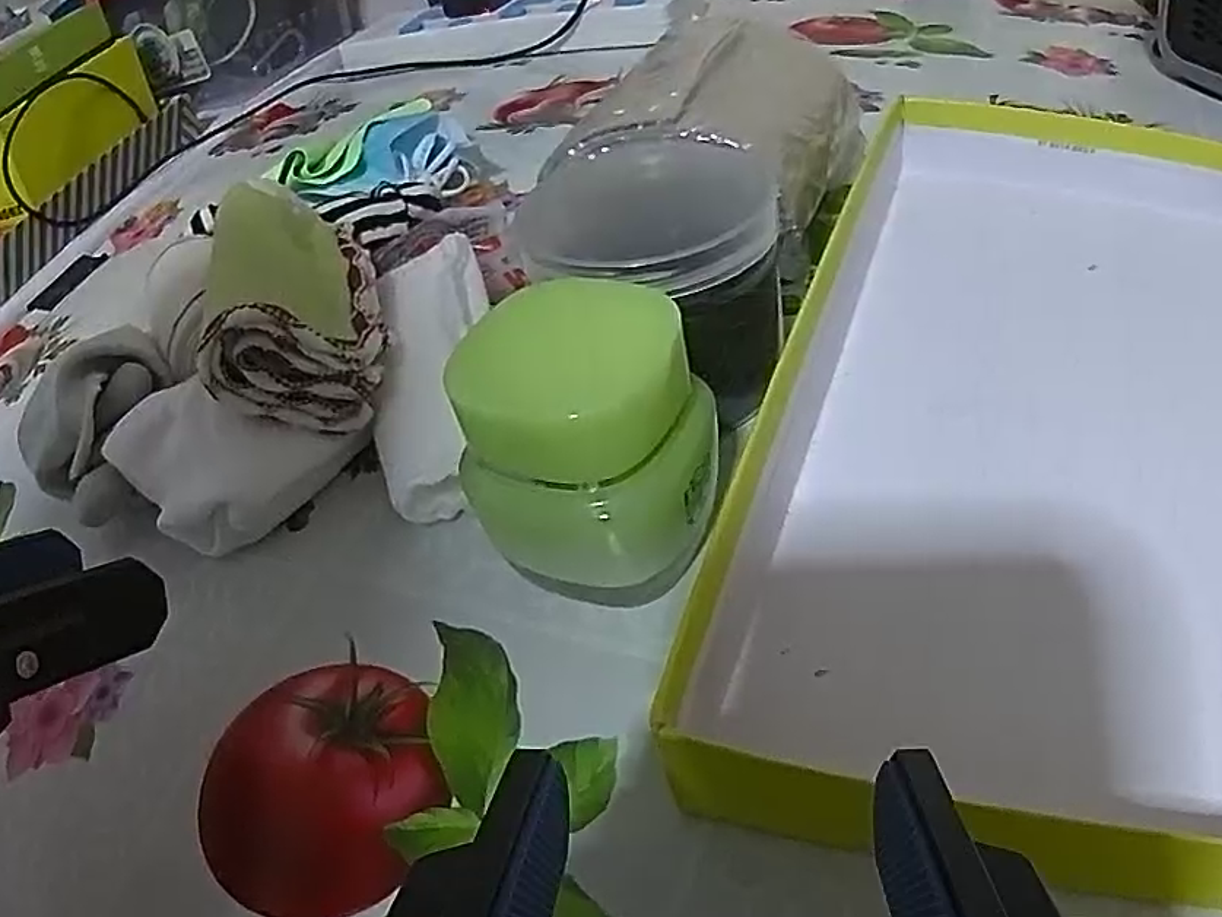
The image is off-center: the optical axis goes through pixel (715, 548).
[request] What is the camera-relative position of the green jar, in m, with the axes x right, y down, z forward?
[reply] (-0.024, -0.025, 0.168)
